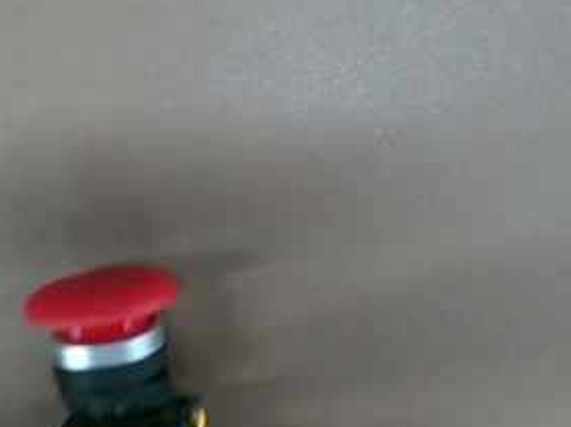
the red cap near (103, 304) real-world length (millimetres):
37
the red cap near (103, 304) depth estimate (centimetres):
20
